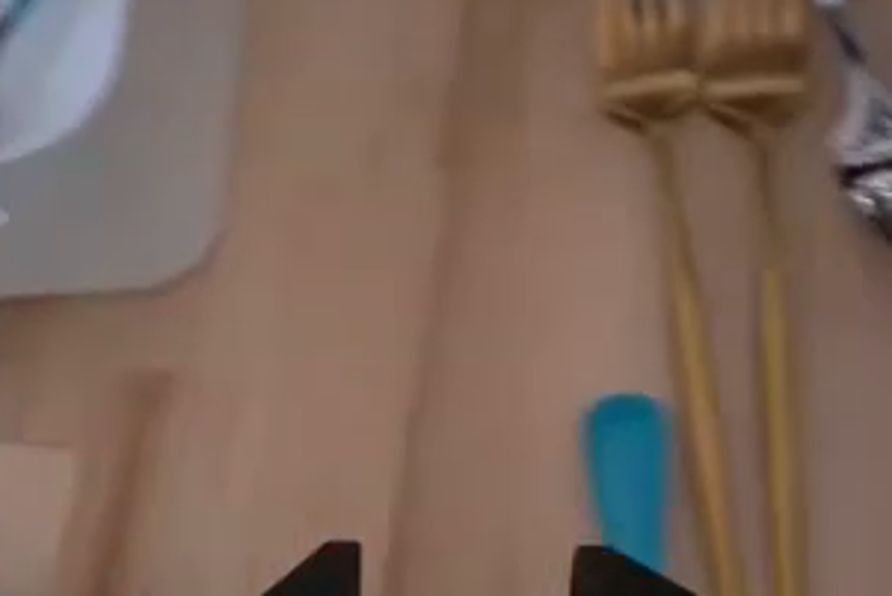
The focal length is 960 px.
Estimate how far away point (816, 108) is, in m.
0.257
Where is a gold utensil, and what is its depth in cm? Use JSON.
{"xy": [647, 54], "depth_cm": 27.0}
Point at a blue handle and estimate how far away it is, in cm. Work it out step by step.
Location: (629, 425)
Edges: (591, 483), (665, 483)
Span in pixels = 665 − 591 = 74 px
Real span ≈ 1.8 cm
Distance = focal length × real span / span in pixels = 960 × 1.8 / 74 = 23.4 cm
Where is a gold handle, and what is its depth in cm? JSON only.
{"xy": [706, 458], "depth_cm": 23.4}
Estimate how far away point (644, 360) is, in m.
0.246
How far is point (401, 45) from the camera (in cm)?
29.0
